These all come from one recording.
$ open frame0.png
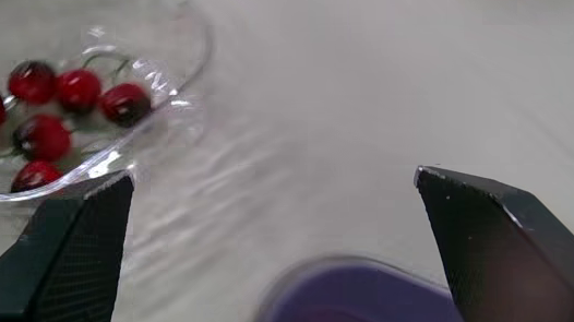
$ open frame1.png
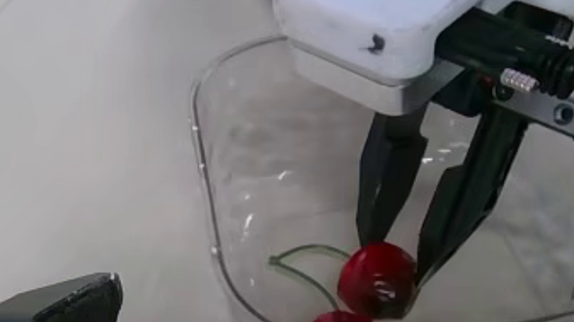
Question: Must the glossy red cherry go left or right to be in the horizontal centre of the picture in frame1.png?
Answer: Left.

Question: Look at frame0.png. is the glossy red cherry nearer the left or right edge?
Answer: Left.

